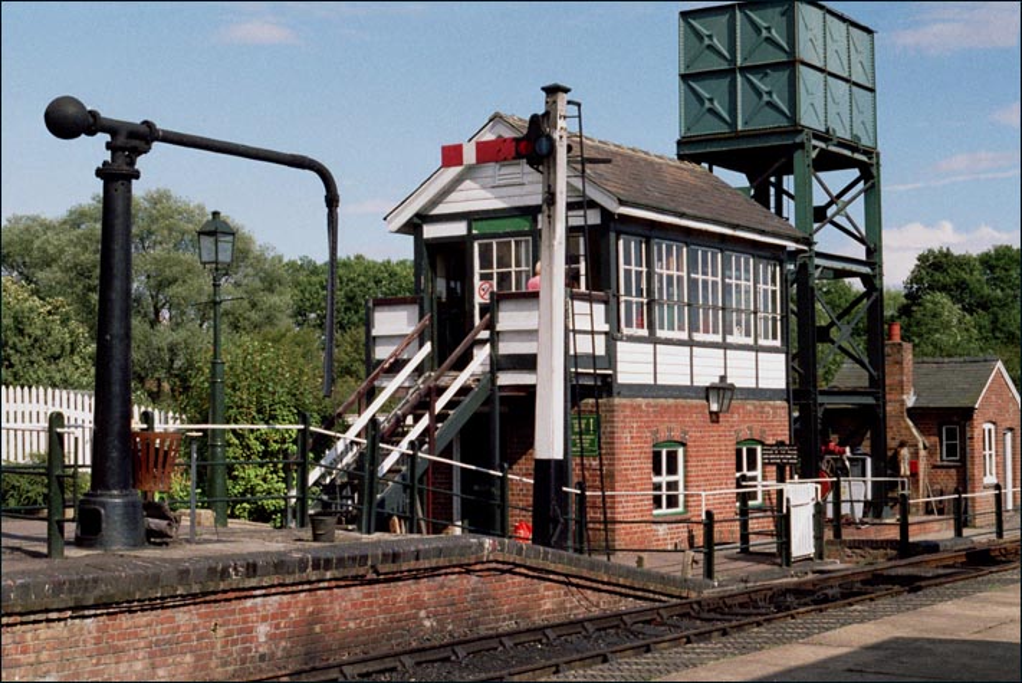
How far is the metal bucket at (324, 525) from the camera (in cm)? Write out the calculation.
Endpoints: (322, 512), (322, 542)
True size ≈ 29.6 cm
Size in the image = 542 - 512 = 30 px
Focal length ≈ 1450 px
Distance = focal length · true size / size in the image = 1450 · 29.6 / 30 = 1430.7 cm
